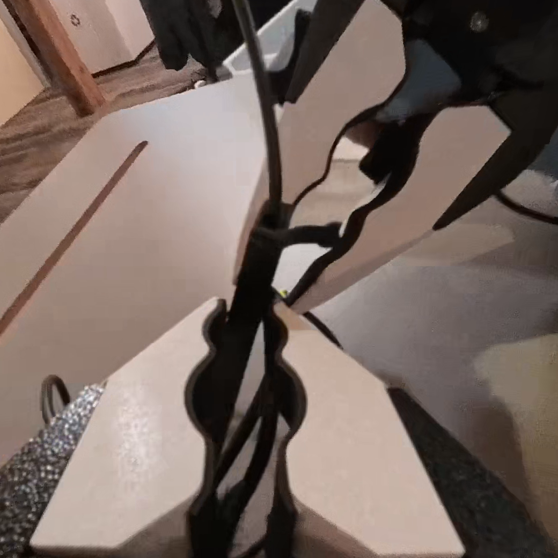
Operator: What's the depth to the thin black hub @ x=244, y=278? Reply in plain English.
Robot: Looks like 0.135 meters.
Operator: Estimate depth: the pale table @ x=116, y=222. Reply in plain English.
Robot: Roughly 0.497 meters.
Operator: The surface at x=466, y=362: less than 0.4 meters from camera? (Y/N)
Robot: Y
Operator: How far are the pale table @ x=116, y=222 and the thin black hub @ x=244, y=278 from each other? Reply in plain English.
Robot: ~0.408 meters
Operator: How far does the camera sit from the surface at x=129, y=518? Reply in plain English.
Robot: Approximately 0.060 meters.
